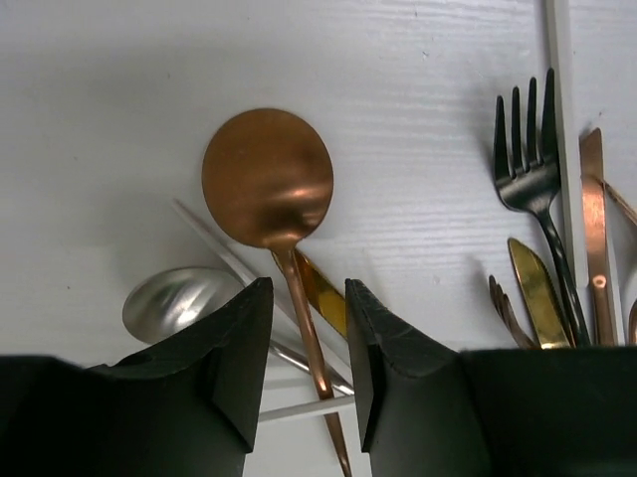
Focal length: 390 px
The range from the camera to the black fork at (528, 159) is 6 inches.
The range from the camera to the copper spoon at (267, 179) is 6 inches.
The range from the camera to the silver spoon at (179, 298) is 6 inches.
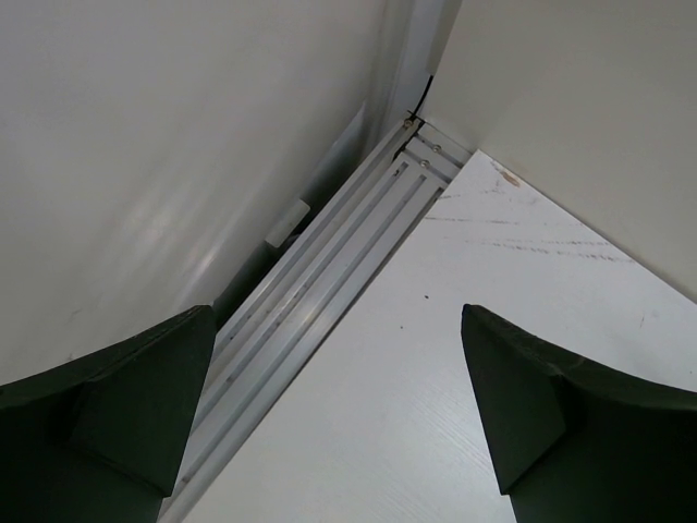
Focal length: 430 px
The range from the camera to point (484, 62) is 18 inches.
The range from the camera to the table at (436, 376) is 19 inches.
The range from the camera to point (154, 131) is 10 inches.
